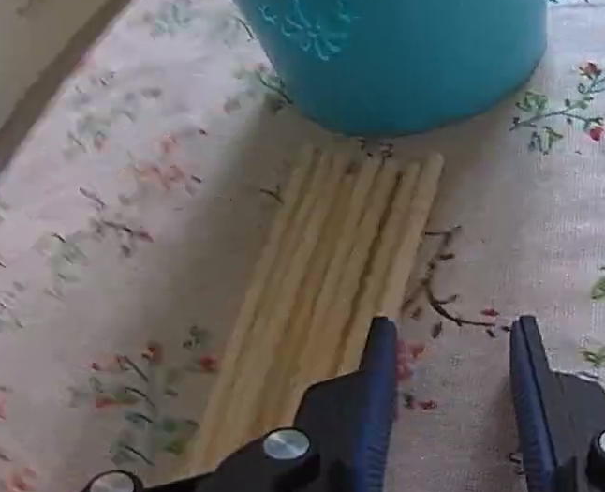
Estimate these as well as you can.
In camera coordinates, the point at 357,327 has a depth of 14.1 cm.
Comparing how far the point at 410,1 and the point at 319,228 are from the camera, the nearer is the point at 410,1.
The camera's distance to the point at 346,149 comes out to 18.6 cm.
In this image, the depth of the point at 511,452 is roughly 11.1 cm.
